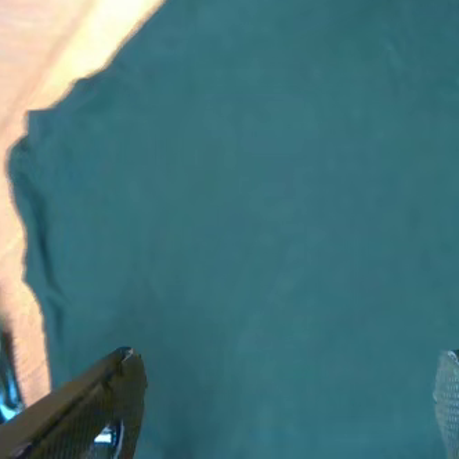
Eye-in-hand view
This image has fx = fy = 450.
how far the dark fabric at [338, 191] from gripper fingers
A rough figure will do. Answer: About 25 cm straight-line.
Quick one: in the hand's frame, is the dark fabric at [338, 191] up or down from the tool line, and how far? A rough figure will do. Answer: It's 6 cm down.
